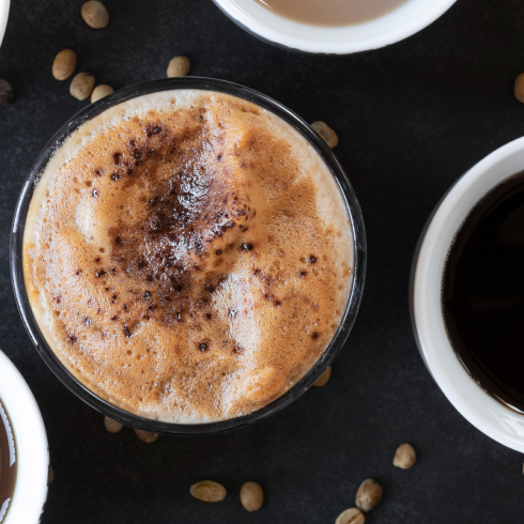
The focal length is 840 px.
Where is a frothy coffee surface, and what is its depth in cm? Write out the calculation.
Pixel: (186, 257)
Endpoints: (119, 106), (257, 407)
Span in pixels = √((257 - 119)² + (407 - 106)²) = 331 px
Actual span ≈ 8.3 cm
Distance from the camera = focal length × actual span / span in pixels = 840 × 8.3 / 331 = 21.1 cm
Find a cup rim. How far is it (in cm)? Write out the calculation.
Pixel: (48, 350)
Endpoints: (90, 404), (282, 106)
Span in pixels = √((282 - 90)² + (404 - 106)²) = 354 px
Actual span ≈ 9.2 cm
Distance from the camera = focal length × actual span / span in pixels = 840 × 9.2 / 354 = 21.8 cm
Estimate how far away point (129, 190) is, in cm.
20.9
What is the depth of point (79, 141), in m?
0.214
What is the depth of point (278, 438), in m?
0.255
